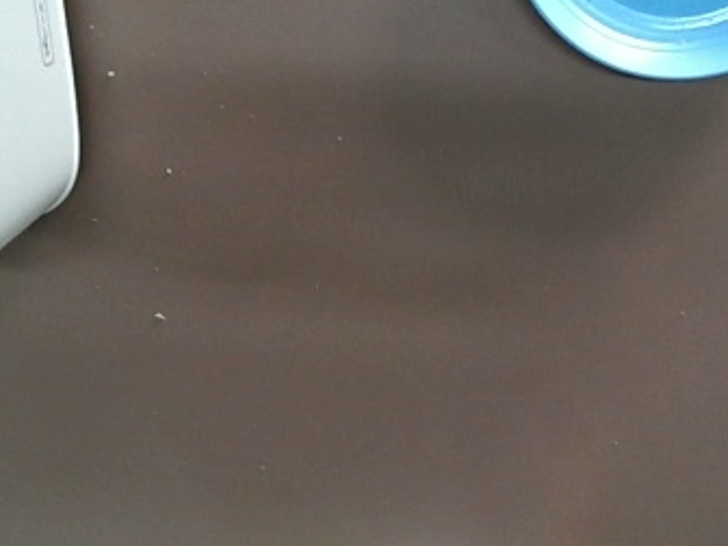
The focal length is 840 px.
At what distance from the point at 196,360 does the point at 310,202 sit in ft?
0.47

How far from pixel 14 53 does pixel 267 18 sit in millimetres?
136

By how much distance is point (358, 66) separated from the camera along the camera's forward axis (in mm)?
483

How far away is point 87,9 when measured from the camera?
478mm

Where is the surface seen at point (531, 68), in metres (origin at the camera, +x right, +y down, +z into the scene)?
(0.095, -0.116, 0.477)

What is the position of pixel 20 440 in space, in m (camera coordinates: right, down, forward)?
(-0.249, 0.122, 0.610)

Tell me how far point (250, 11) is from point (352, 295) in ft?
0.60

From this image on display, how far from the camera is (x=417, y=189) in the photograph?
0.51 metres

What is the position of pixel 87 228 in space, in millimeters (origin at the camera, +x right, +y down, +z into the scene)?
(-174, -28, 535)

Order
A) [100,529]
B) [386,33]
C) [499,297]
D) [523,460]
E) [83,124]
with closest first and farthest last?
[386,33], [83,124], [499,297], [523,460], [100,529]

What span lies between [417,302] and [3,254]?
0.881 feet

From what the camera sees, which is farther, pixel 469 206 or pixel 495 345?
pixel 495 345

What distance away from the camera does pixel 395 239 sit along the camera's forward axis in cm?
52.7

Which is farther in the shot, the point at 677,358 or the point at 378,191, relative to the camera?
the point at 677,358

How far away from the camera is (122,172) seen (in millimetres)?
517

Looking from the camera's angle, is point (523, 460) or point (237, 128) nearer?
point (237, 128)

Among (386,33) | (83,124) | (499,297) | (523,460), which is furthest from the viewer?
(523,460)

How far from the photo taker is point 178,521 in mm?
633

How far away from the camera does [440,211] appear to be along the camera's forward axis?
1.694 ft

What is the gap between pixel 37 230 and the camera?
537 mm

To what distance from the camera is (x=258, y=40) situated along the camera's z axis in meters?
0.48

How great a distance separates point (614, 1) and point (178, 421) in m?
0.39

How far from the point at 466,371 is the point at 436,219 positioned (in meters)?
0.11
